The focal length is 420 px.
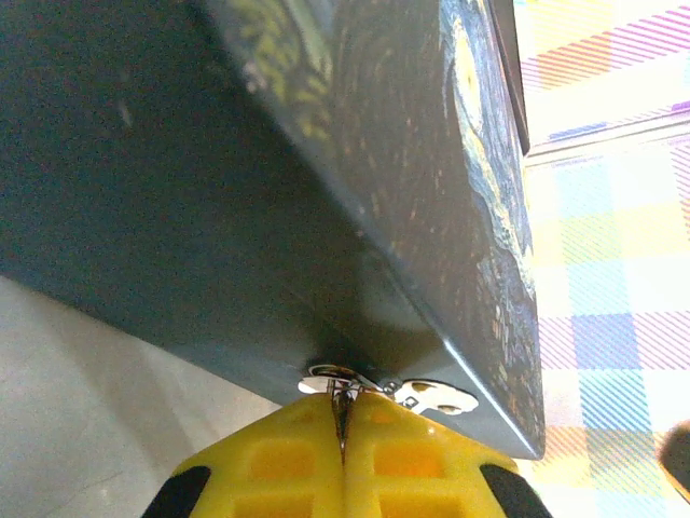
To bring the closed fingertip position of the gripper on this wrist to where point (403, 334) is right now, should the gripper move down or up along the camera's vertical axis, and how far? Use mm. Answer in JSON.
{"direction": "up", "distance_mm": 23}

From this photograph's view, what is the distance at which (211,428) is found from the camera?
0.114 m

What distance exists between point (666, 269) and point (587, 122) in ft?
0.878

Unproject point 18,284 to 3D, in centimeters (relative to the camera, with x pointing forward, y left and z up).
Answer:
(7.9, 6.0, -0.5)

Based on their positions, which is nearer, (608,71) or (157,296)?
(157,296)

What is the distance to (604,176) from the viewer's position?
2.396ft

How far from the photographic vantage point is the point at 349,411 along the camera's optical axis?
0.266 feet

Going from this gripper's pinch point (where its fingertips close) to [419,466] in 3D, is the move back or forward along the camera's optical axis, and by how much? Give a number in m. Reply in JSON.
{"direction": "back", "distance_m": 0.022}

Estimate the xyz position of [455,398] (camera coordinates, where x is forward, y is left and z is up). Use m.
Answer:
(0.093, -0.026, -0.030)

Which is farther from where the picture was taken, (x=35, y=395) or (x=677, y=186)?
(x=677, y=186)

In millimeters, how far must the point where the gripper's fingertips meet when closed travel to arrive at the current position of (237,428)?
44

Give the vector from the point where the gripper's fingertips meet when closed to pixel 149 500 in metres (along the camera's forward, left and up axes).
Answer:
(0.003, 0.044, -0.020)

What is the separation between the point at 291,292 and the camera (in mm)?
63

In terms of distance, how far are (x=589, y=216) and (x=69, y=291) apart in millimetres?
813

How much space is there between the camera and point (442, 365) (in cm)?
7.7

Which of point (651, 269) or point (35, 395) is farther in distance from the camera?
point (651, 269)

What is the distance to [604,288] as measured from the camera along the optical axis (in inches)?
27.15

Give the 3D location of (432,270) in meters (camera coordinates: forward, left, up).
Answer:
(0.065, -0.014, -0.002)

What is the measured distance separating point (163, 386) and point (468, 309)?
0.244 ft

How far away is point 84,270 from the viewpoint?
0.230ft

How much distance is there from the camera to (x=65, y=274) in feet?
0.240

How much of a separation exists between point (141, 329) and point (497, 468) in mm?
75

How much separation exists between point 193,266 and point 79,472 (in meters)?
0.056

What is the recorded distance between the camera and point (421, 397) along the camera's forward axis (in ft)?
0.314

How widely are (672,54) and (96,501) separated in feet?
2.474

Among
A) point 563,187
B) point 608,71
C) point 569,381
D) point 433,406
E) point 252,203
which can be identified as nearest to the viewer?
point 252,203

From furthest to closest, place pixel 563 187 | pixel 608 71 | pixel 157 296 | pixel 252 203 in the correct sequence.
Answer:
pixel 563 187
pixel 608 71
pixel 157 296
pixel 252 203
